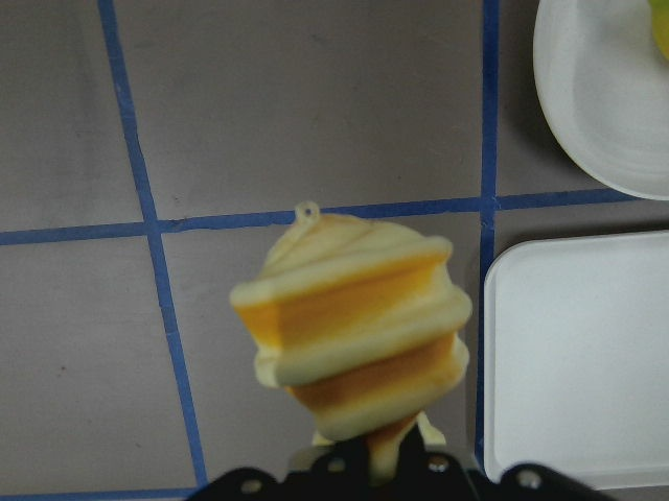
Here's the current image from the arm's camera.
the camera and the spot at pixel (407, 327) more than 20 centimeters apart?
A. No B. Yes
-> A. No
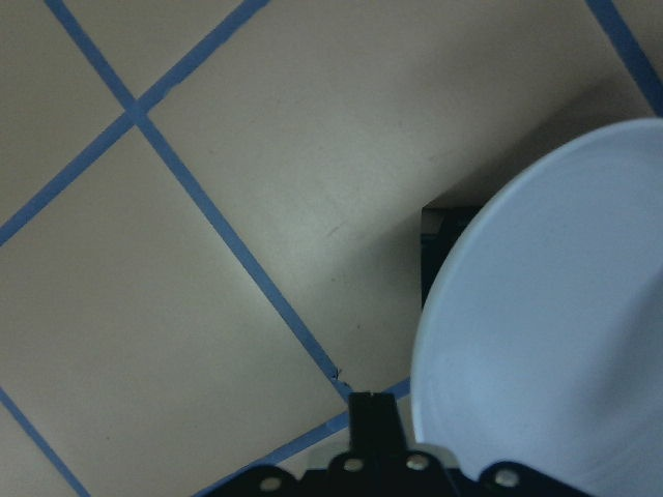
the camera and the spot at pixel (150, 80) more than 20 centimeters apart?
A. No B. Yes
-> B. Yes
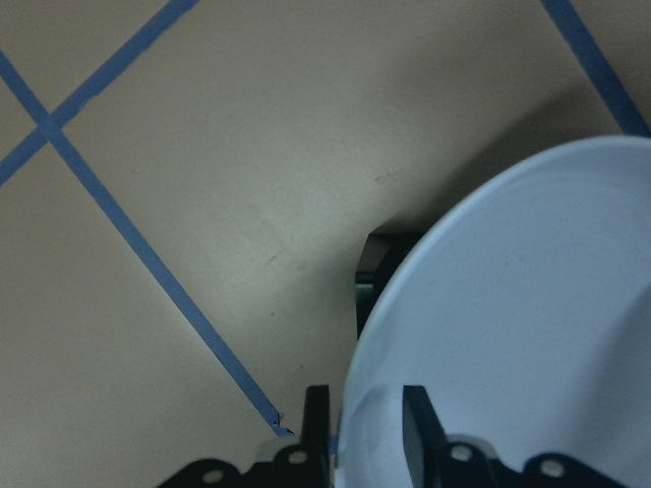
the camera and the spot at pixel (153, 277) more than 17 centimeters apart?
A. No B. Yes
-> B. Yes
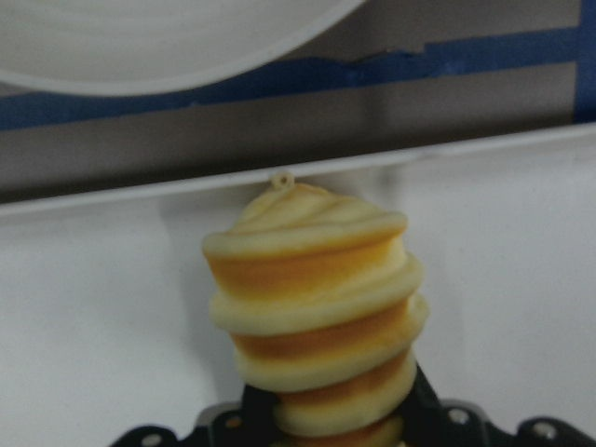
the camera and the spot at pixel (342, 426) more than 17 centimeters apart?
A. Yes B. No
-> B. No
